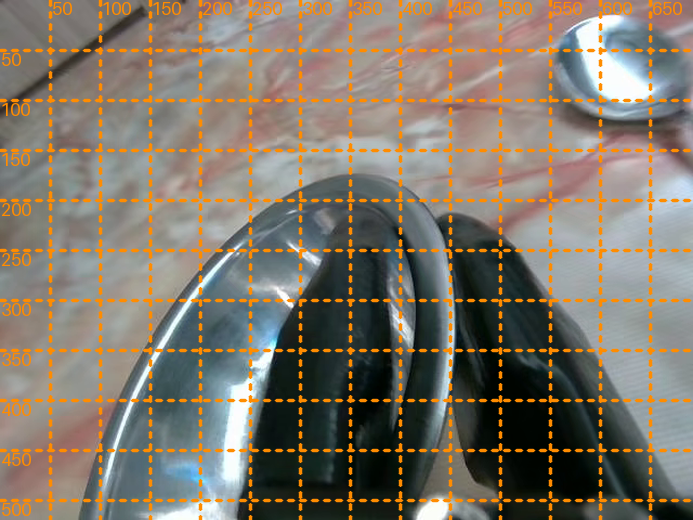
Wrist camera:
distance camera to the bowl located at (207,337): 6.4 inches
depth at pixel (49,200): 17.1 inches
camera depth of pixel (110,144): 17.7 inches
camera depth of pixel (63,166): 19.1 inches
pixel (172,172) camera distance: 13.3 inches
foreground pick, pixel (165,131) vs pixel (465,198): pixel (465,198)
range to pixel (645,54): 6.5 inches
